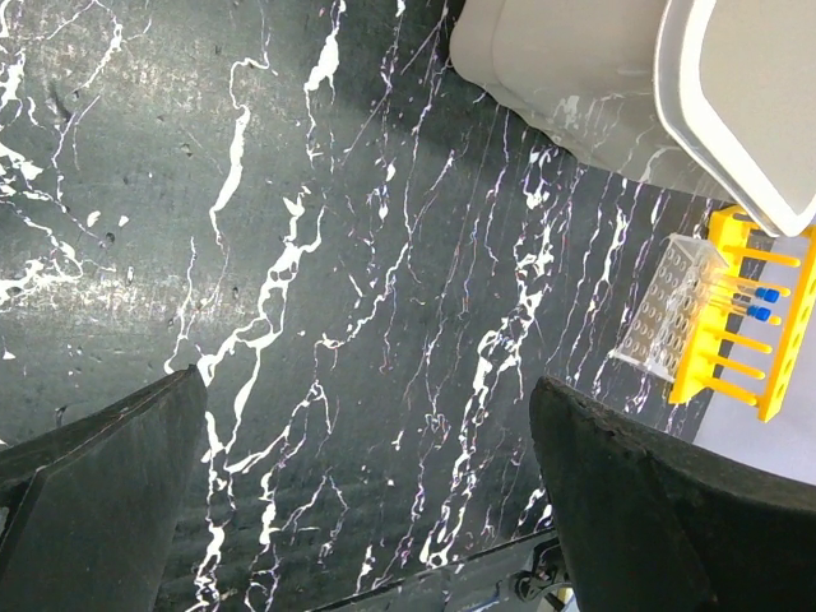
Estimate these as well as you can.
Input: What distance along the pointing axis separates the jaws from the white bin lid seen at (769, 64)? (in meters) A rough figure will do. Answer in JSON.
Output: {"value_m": 0.25}
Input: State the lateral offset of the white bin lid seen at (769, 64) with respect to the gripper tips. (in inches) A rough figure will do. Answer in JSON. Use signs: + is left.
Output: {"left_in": -10}
